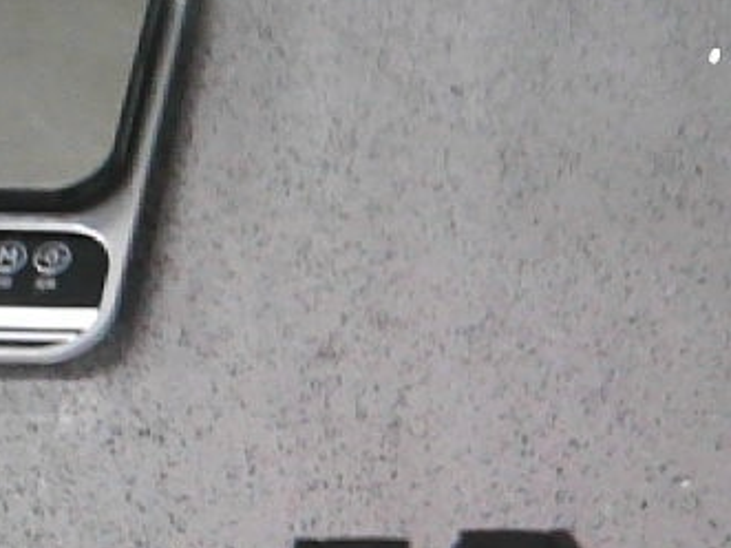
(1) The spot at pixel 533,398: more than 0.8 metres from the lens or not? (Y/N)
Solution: N
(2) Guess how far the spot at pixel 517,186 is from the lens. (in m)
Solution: Its depth is about 0.408 metres.
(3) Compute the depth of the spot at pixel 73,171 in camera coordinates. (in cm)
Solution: It's 37.3 centimetres away.
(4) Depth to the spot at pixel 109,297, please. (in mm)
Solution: It's 357 millimetres away.
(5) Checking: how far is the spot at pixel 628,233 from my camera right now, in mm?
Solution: The spot at pixel 628,233 sits about 392 millimetres away.
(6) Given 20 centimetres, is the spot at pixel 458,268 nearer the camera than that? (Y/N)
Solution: N
